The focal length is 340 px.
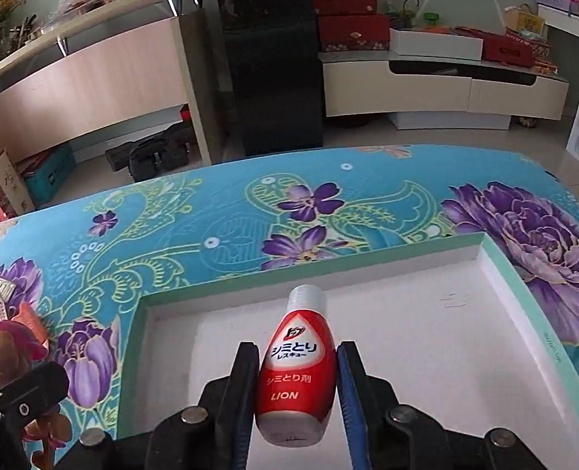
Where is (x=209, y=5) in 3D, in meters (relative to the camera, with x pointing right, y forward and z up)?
(-0.333, 1.147, 0.978)

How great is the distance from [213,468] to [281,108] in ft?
4.26

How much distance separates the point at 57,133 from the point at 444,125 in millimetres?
1844

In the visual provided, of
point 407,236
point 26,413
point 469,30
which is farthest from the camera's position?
point 469,30

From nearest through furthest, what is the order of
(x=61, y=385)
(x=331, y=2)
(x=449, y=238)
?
1. (x=61, y=385)
2. (x=449, y=238)
3. (x=331, y=2)

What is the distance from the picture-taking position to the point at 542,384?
172mm

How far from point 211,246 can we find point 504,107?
1.59 m

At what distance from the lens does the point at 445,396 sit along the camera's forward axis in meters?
0.18

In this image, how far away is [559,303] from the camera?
8.58 inches

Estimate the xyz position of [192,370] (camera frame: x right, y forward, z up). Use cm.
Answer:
(-7.2, 22.4, -9.8)

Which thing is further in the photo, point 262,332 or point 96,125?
point 96,125

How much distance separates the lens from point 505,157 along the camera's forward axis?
397 millimetres

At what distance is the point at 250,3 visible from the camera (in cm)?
94.8

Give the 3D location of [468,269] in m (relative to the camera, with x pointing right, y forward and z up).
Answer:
(0.156, 0.262, -0.028)

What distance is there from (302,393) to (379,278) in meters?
0.18

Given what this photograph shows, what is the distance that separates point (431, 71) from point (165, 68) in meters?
1.10

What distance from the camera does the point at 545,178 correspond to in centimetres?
35.9

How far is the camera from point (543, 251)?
0.26 meters

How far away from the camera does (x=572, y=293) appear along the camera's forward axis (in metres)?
0.22

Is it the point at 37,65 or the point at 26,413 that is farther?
the point at 37,65

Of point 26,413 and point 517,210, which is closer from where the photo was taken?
point 26,413

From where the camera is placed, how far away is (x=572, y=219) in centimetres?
29.0

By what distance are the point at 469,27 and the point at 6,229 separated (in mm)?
2005
